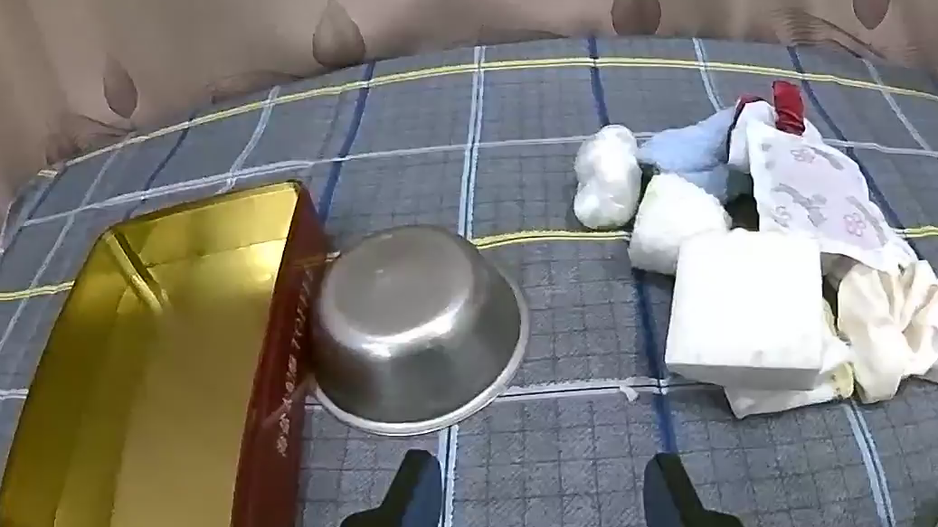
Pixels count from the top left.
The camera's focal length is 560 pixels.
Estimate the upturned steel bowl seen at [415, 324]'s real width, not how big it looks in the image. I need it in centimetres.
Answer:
10.8 cm
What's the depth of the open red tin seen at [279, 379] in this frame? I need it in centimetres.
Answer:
23.9 cm
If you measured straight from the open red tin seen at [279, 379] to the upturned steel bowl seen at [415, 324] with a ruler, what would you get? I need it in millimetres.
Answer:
71 mm
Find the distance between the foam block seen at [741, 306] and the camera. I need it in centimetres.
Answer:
23.4 cm
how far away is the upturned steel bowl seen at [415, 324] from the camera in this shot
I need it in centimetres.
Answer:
24.8 cm
